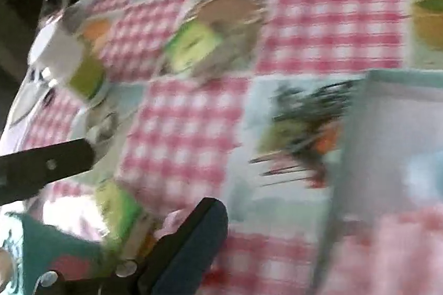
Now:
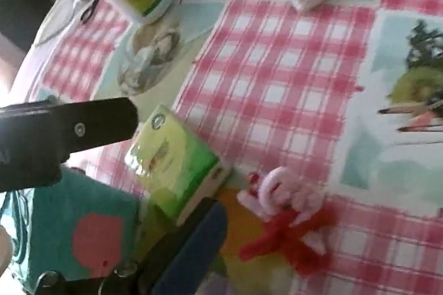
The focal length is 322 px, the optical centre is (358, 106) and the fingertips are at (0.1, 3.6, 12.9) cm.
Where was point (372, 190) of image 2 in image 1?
[248, 222]
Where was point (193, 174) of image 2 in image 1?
[129, 222]
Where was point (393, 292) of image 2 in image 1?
out of view
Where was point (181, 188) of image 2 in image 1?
[122, 232]
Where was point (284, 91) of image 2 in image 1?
[187, 153]
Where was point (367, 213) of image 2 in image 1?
[246, 239]
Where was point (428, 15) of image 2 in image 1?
[291, 75]
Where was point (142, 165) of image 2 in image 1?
[96, 218]
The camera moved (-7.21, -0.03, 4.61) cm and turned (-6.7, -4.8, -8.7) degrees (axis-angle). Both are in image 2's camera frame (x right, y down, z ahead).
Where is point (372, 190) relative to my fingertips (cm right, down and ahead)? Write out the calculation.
In image 1: (248, 222)
Lens distortion: too large to triangulate
Estimated depth: about 16.0 cm
Right of the camera: about 0.8 cm
Down from the camera: about 4.3 cm
From the fingertips = (right, down, depth) - fingertips = (0.8, 4.3, 16.0) - (0.1, 3.6, 12.9) = (0.7, 0.7, 3.1) cm
Between the fingers? no
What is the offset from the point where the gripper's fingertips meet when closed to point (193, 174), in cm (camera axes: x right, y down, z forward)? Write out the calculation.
In image 1: (129, 222)
Lens distortion: too large to triangulate
Estimated depth: about 14.9 cm
Right of the camera: about -8.5 cm
Down from the camera: about 3.6 cm
From the fingertips = (right, down, depth) - fingertips = (-8.5, 3.6, 14.9) - (0.1, 3.6, 12.9) = (-8.6, 0.0, 2.0) cm
Between the fingers? no
